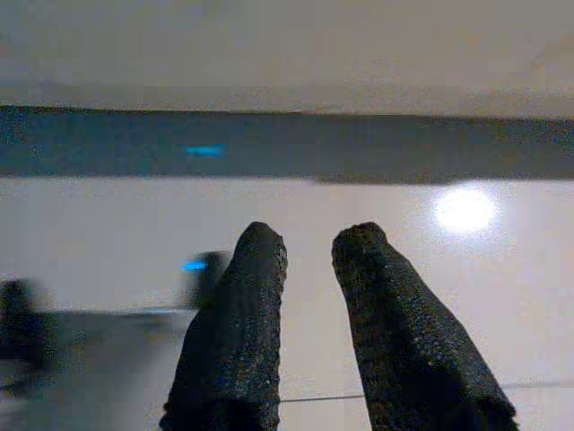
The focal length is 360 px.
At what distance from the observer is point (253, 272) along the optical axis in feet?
0.24

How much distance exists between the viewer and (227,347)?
0.06 metres

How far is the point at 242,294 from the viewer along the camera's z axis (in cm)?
6.7

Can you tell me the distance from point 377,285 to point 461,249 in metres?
0.70

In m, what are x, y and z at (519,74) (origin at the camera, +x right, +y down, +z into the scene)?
(0.348, -0.202, 0.532)

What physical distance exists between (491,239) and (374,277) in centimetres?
74.0

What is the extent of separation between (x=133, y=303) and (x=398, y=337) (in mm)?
600

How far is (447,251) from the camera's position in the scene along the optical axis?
0.69 meters

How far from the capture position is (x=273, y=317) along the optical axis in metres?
0.07

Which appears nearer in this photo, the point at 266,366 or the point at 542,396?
the point at 266,366

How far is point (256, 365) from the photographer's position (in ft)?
0.19

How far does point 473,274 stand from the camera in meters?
0.69

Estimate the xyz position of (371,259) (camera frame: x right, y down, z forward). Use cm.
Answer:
(1.8, 1.1, 7.7)

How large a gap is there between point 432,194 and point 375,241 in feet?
2.20

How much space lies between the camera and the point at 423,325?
61 mm

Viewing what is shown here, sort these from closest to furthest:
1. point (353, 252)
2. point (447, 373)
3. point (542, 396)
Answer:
point (447, 373)
point (353, 252)
point (542, 396)

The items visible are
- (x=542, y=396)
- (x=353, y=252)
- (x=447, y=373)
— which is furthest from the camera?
(x=542, y=396)

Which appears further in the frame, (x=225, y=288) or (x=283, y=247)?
(x=283, y=247)

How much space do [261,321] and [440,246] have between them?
691mm

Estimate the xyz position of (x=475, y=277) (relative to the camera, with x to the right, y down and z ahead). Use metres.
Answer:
(0.364, 0.134, 0.685)

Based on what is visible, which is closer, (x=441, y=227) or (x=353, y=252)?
(x=353, y=252)

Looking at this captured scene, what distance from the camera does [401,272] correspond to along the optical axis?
0.235 feet
